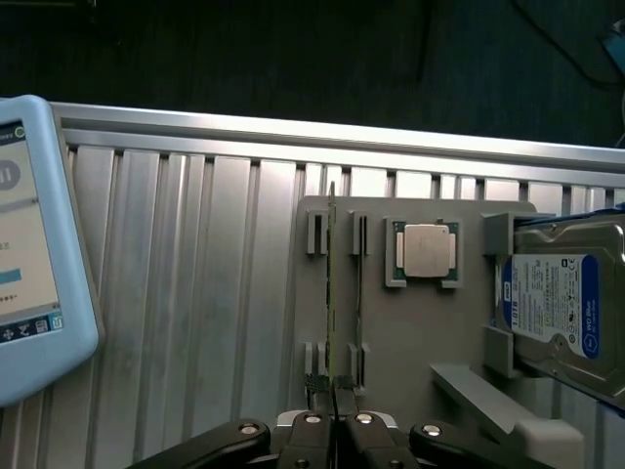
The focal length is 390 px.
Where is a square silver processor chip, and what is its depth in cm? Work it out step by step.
Pixel: (426, 241)
Edges: (427, 225), (427, 277)
Size in the image = 277 - 225 = 52 px
Physical size ≈ 4.2 cm
Distance = focal length * physical size / size in the image = 390 * 4.2 / 52 = 31.5 cm
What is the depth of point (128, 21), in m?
1.195
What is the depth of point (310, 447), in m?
0.091
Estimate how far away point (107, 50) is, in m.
1.183
